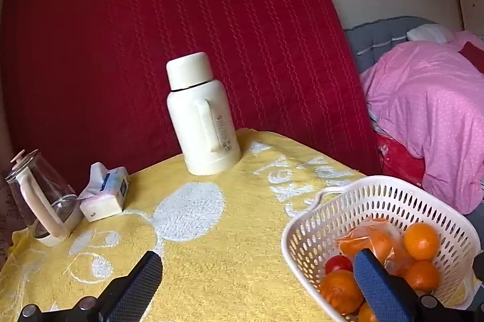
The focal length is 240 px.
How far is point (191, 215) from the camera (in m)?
0.38
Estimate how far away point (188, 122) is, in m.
0.43
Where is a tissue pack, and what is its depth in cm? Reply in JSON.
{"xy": [106, 192], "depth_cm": 41.3}
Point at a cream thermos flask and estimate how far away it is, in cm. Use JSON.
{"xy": [202, 118], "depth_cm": 39.9}
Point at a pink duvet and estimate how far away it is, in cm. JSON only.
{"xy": [447, 114], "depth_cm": 75.3}
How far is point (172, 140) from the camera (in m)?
0.92
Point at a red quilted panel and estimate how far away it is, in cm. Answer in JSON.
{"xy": [163, 25], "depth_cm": 79.2}
